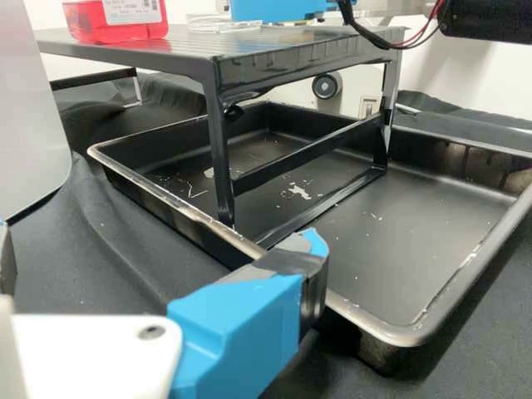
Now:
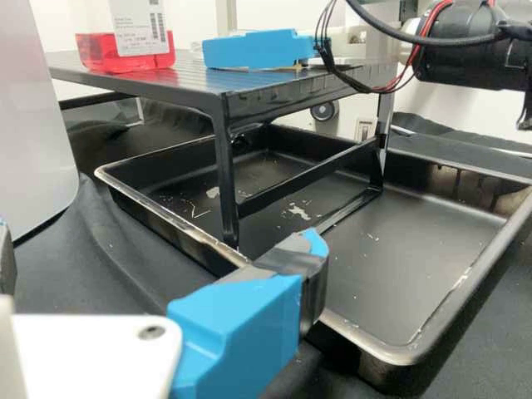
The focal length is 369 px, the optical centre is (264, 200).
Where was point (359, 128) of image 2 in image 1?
[363, 106]
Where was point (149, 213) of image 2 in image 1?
[142, 191]
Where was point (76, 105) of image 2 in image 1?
[70, 85]
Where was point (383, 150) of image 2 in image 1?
[388, 127]
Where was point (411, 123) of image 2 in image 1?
[418, 101]
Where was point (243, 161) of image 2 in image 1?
[241, 141]
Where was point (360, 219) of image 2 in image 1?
[363, 199]
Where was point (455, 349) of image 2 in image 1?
[462, 330]
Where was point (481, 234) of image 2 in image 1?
[490, 213]
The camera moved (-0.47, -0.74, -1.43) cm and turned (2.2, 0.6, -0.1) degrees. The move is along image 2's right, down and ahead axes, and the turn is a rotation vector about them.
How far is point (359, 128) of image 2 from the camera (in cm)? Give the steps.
Match in image 1: (363, 106)
Lens distortion: small
Corrected for the turn = (363, 106) rotated by (-2.2, -0.6, 0.1) degrees = (358, 121)
Shift in y = 121 - 128 = -7 px, too small to triangulate
Depth by eye ~ 58.7 cm
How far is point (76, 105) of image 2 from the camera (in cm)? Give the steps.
Match in image 1: (70, 85)
Lens distortion: small
Corrected for the turn = (70, 85) rotated by (-2.2, -0.6, 0.1) degrees = (67, 99)
Shift in x = 67 - 76 = -9 px, too small to triangulate
Depth by eye ~ 71.2 cm
